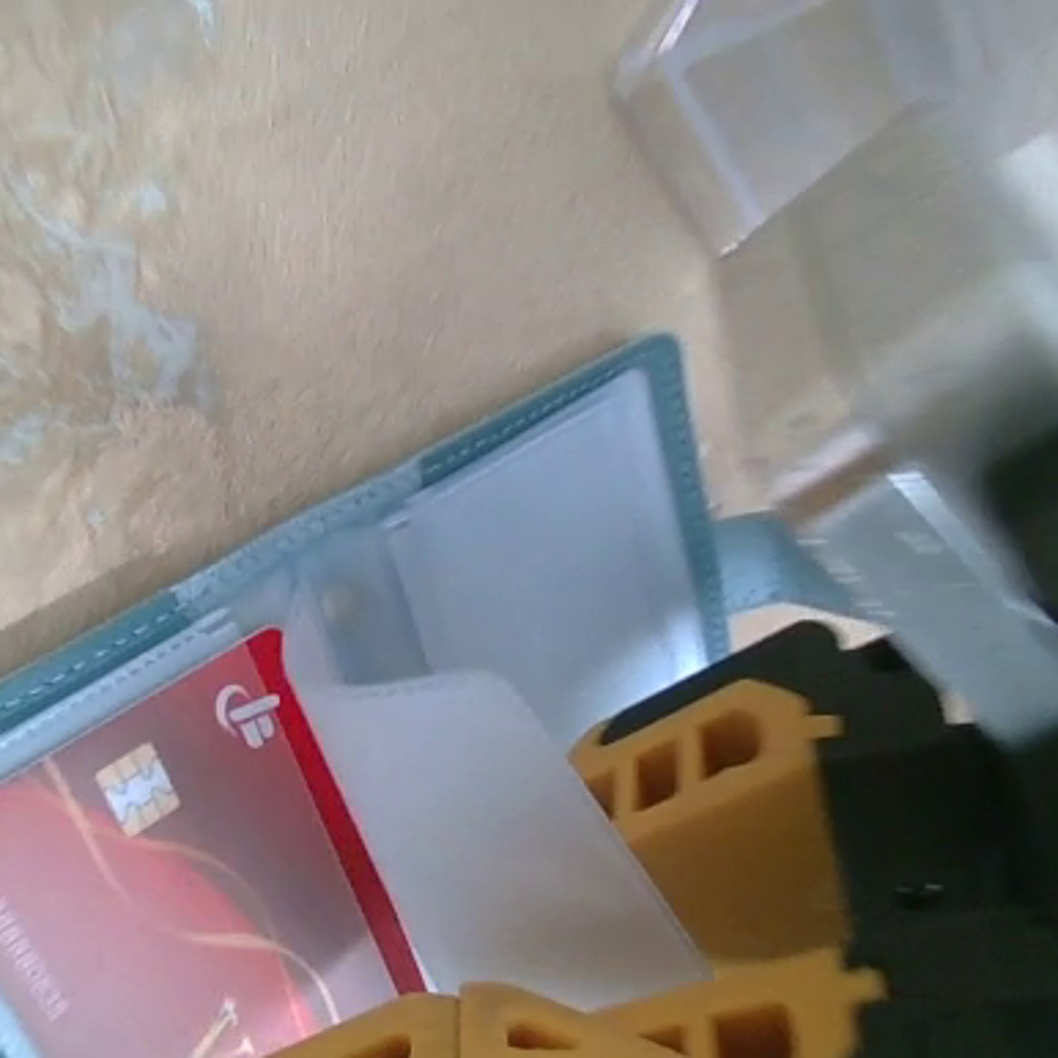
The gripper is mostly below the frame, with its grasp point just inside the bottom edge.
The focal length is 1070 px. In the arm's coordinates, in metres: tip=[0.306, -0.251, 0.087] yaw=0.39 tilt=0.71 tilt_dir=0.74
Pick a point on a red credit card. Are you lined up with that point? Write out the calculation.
Red credit card: at (130, 903)
Where the gripper would land if it went straight down: (143, 809)
Error right in the image: about -0.003 m
Error up in the image: about -0.014 m
Image right, in the arm's axes = (cos(yaw), sin(yaw)) = (cos(0.39), sin(0.39)) = (0.925, 0.380)
Image up, in the arm's axes = (-sin(yaw), cos(yaw)) = (-0.380, 0.925)
Move = error right * image right + error up * image up = -0.003 * (0.925, 0.380) + (-0.014) * (-0.380, 0.925) = (0.003, -0.014) m
New position = tip + move = (0.306, -0.251) + (0.003, -0.014) = (0.309, -0.265) m
Length of the move = sqrt(0.003^2 + (-0.014)^2) = 0.014 m
Lined up (within 0.02 m)? 0.014 < 0.02, so yes
